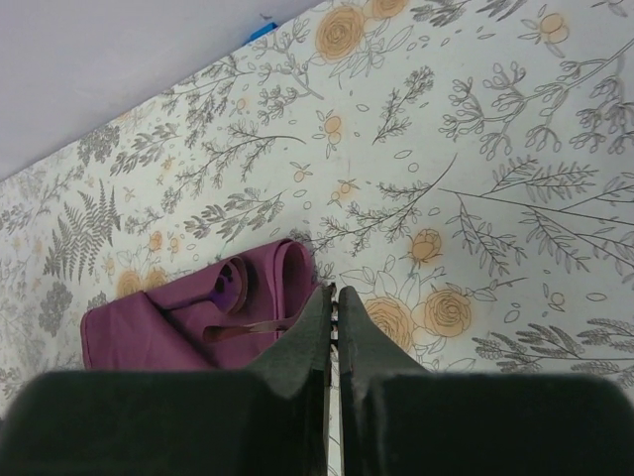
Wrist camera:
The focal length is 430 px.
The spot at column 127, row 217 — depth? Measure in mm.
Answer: Estimated at 419 millimeters.
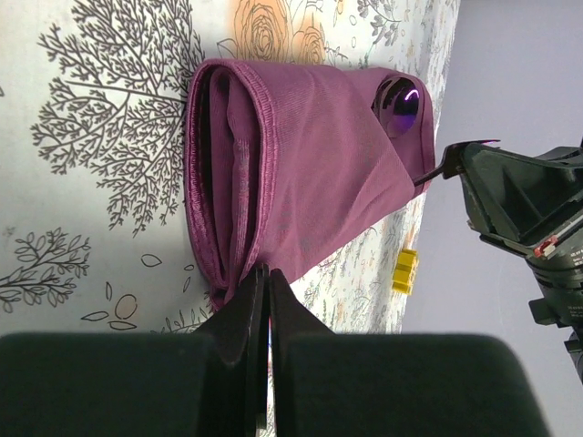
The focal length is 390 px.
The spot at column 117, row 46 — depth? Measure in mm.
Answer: Estimated at 87 millimeters.
